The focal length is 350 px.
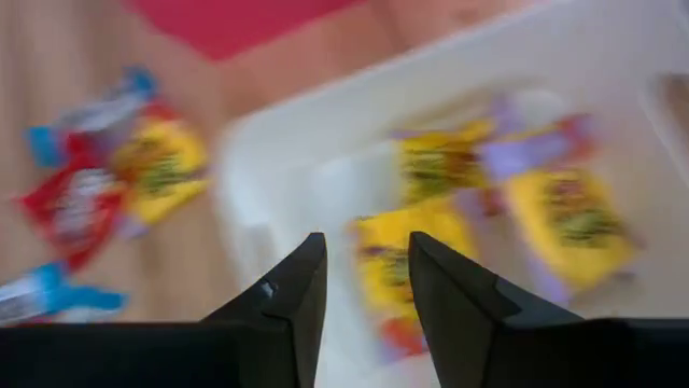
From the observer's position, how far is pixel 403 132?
0.652 ft

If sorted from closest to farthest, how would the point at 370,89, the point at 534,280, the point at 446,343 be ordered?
the point at 446,343, the point at 370,89, the point at 534,280

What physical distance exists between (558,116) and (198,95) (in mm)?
232

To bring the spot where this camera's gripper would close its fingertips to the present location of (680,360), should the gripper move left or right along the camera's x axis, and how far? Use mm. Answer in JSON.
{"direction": "right", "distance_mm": 24}

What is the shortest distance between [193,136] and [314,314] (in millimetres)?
200

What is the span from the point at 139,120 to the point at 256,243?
0.114 meters

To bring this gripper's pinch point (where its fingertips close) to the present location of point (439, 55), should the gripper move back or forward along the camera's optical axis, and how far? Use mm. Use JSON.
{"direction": "forward", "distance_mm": 35}

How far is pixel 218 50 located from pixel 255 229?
0.439ft

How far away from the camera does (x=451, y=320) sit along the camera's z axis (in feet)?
0.250

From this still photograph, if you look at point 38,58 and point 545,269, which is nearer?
point 545,269

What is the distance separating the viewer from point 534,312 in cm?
6.1

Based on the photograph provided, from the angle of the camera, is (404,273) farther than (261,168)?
No

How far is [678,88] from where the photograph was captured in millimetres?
195

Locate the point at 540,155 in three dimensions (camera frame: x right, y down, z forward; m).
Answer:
(0.101, -0.018, 0.177)

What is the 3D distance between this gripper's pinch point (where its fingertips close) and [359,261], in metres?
0.091

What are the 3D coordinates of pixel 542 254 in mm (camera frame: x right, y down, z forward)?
(96, 30, 167)

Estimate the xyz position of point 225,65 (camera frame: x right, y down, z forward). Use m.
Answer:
(-0.083, -0.090, 0.248)

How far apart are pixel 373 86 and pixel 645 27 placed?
0.605ft

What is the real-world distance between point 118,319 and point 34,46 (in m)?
0.228

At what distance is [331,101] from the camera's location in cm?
15.2

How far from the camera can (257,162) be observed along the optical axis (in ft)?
0.755

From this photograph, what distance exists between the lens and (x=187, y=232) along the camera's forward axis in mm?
231

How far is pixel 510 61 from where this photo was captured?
16.8cm

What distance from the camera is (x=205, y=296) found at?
222 millimetres

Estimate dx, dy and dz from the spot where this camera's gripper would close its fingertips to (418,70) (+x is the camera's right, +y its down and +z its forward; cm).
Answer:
(2.2, -7.1, 4.1)

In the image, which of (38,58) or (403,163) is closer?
(403,163)

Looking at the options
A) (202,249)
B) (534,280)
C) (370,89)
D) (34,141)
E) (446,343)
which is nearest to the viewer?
(446,343)
